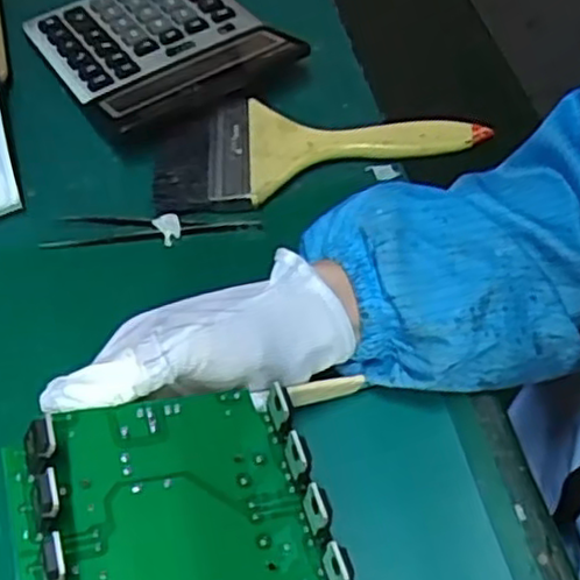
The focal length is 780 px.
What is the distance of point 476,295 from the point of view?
0.369 m

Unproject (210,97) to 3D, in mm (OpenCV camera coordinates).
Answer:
(-52, -126, 509)

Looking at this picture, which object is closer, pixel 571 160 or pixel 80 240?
pixel 571 160

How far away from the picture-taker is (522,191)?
42.1 cm

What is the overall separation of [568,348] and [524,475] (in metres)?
0.069

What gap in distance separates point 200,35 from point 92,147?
0.377 ft

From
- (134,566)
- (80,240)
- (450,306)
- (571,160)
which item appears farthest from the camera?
(80,240)

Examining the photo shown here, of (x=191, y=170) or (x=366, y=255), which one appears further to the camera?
(x=191, y=170)

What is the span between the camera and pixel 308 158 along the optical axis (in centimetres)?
49.2

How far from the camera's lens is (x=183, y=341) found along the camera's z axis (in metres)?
0.321

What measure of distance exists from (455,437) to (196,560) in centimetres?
15.5

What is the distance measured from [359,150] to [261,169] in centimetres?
6.4

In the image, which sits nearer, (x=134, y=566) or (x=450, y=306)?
(x=134, y=566)

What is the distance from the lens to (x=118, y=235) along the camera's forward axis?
469 mm

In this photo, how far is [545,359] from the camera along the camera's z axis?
39.8 cm

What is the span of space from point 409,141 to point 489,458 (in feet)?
0.683

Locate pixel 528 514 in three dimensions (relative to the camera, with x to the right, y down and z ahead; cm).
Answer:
(10.9, 10.3, 36.5)

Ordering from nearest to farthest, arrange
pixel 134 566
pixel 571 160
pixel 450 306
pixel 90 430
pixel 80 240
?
pixel 134 566, pixel 90 430, pixel 450 306, pixel 571 160, pixel 80 240

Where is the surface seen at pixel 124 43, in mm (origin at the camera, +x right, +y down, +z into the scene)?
(-119, -177, 556)

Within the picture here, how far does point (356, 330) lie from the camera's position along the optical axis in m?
0.380

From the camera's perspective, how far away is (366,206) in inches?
15.29

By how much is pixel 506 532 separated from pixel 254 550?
0.415 ft

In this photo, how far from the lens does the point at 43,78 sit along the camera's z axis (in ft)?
1.841
